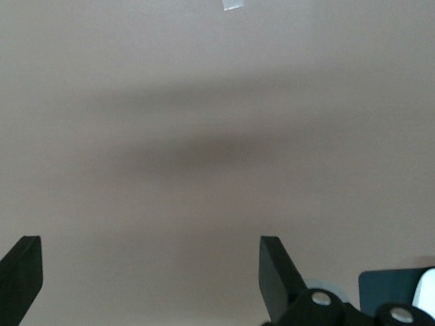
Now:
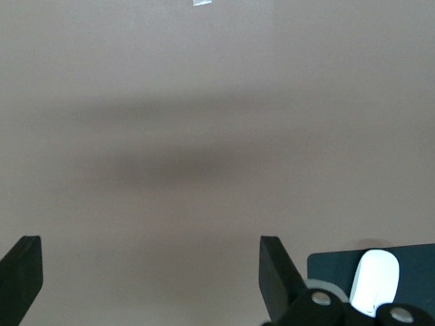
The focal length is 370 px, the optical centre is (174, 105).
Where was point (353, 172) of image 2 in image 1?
[409, 183]
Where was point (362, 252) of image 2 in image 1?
[422, 271]
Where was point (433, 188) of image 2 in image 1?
out of view
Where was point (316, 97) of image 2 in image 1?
[364, 103]
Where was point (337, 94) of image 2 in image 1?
[388, 99]
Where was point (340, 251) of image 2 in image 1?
[396, 269]
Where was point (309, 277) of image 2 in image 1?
[361, 297]
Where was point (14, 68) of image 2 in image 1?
[42, 84]
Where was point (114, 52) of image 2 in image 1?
[142, 64]
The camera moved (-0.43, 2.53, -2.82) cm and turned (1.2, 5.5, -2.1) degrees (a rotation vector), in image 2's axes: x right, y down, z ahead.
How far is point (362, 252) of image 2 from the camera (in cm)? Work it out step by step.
Match in image 1: (422, 271)
Lens distortion: small
Without the rotation = (422, 271) rotated by (-1.2, -5.5, 2.1) degrees = (370, 279)
Parallax in y = 279 - 252 = 27 px
Pixels from centre = 279 - 105 = 174 px
Depth = (focal length · move down - pixels from centre · move ahead) / parallax = (370 · 2.53 - 174 · (-2.82)) / 27 = (936.1 - (-490.68)) / 27 = 1426.78 / 27 = 52.8 cm
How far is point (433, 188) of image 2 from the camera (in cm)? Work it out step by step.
Match in image 1: out of view, so can't triangulate
Depth by eye ≈ 51.7 cm
